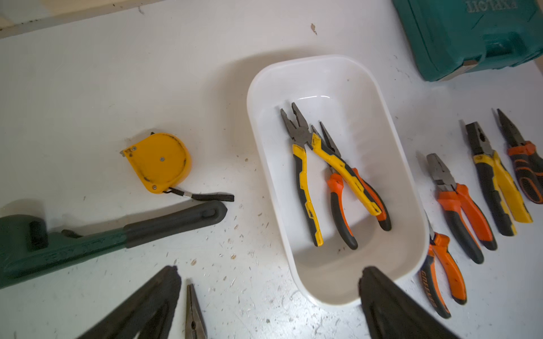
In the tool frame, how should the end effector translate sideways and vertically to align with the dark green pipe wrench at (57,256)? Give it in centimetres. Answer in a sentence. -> Aligning the claw with the dark green pipe wrench at (57,256) in gripper coordinates takes 21.1 cm to the left and 6.9 cm down.
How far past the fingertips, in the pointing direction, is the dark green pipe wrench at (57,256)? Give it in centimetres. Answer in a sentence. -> The gripper's remaining advance to be level with the dark green pipe wrench at (57,256) is 6.8 cm.
